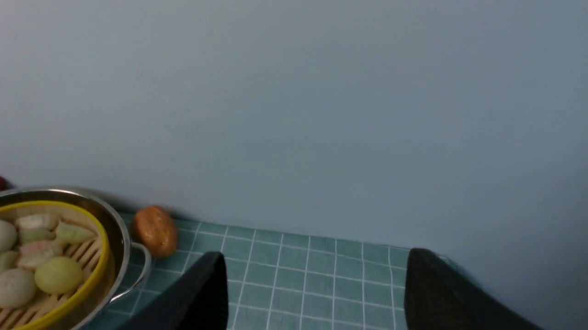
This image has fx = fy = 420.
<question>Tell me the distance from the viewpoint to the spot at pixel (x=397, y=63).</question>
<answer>Depth: 49.4 centimeters.</answer>
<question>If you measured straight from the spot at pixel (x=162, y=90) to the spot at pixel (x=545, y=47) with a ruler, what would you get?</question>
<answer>approx 46.1 centimeters</answer>
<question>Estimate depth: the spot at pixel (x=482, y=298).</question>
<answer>8.7 centimeters, roughly.</answer>
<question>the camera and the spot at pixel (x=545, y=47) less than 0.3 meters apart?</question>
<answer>no</answer>
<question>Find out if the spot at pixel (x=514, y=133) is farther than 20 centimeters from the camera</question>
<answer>yes</answer>
